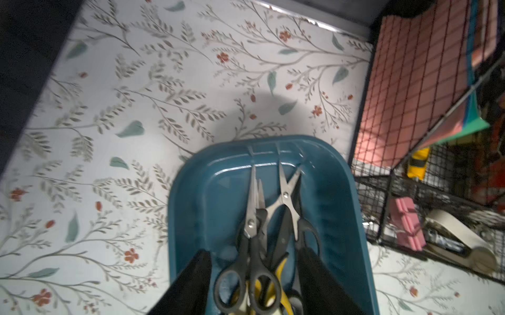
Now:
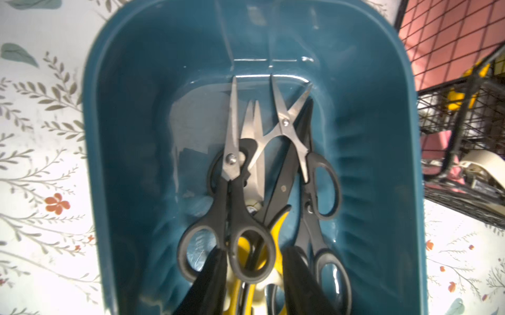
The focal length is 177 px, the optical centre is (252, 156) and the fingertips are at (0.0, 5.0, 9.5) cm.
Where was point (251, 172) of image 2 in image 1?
[263, 232]
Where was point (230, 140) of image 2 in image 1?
[250, 210]
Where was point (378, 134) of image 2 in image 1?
[341, 208]
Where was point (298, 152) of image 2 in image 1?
[292, 217]
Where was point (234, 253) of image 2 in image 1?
[252, 292]
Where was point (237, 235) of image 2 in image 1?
[254, 278]
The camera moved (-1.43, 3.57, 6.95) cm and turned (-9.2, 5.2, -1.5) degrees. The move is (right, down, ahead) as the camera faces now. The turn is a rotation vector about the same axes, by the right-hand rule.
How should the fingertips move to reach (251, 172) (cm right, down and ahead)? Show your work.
Match in image 1: (263, 232)
Lens distortion: small, but non-square pixels can throw off triangulation
Depth by eye ≈ 13.7 cm
Right of the camera = (x - centre x) * depth / focal length = (251 - 252) * 13.7 / 177 = -0.1 cm
Down from the camera = (y - centre y) * depth / focal length = (172 - 156) * 13.7 / 177 = 1.2 cm
From the fingertips = (right, down, depth) - fingertips = (-0.1, 1.2, 13.7) - (0.0, 5.0, 9.5) = (-0.1, -3.8, 4.2) cm
If I closed now, would that point be between the fingertips? no
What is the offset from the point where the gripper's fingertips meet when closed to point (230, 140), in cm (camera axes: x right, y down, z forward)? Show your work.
Match in image 1: (250, 210)
Lens distortion: small, but non-square pixels can throw off triangulation
Depth by eye ≈ 12.7 cm
Right of the camera = (x - centre x) * depth / focal length = (230 - 252) * 12.7 / 177 = -1.6 cm
Down from the camera = (y - centre y) * depth / focal length = (140 - 156) * 12.7 / 177 = -1.1 cm
From the fingertips = (right, down, depth) - fingertips = (-1.6, -1.1, 12.7) - (0.0, 5.0, 9.5) = (-1.6, -6.1, 3.2) cm
If I closed now, would that point be between the fingertips? no
